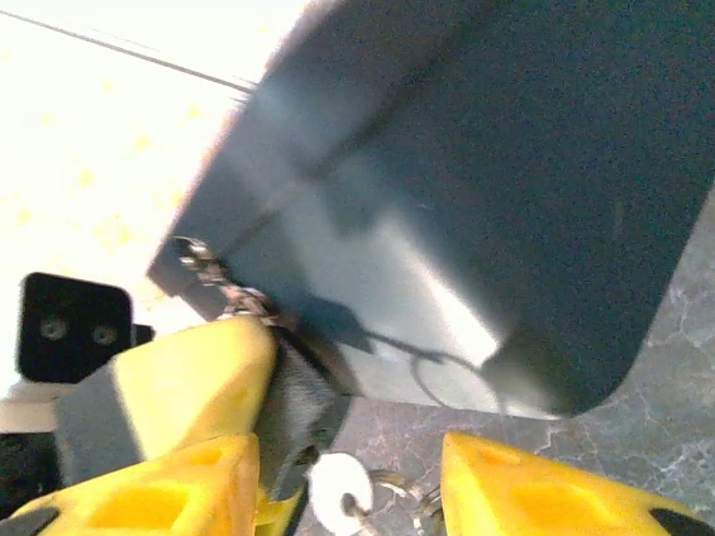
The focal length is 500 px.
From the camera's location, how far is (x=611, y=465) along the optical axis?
152mm

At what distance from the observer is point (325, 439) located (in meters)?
0.113

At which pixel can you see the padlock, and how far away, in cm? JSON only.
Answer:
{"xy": [300, 407], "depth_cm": 11.1}

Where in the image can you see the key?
[339, 489]

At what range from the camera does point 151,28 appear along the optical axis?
2.220ft

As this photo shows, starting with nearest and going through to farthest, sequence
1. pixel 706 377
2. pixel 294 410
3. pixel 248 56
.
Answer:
pixel 294 410, pixel 706 377, pixel 248 56

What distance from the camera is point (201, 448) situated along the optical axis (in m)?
0.082

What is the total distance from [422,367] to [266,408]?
0.128 feet

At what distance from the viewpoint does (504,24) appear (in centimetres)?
7.7

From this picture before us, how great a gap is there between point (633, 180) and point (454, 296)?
36 mm

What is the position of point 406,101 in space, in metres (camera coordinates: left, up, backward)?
(-0.007, 0.025, -0.074)

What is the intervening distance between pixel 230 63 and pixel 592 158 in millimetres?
754

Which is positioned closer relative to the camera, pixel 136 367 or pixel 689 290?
pixel 136 367

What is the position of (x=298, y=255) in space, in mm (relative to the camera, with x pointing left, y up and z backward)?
(13, 3, -106)

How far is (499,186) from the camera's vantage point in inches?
3.02

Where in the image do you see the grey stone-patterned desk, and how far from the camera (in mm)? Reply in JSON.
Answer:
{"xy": [699, 350], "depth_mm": 136}

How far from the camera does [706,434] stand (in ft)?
0.429

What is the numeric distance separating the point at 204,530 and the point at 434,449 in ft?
0.603

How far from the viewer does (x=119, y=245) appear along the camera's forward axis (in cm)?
68.5

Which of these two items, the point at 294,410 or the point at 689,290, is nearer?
the point at 294,410

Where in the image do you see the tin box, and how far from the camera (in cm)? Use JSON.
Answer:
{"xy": [484, 199], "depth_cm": 7.7}

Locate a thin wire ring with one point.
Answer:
(397,517)
